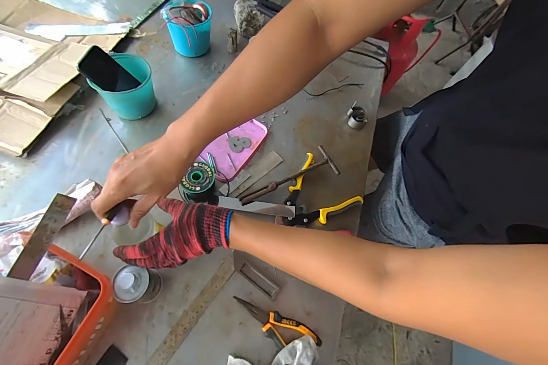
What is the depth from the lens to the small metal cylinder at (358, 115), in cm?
67.4
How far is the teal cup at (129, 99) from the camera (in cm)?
61.4
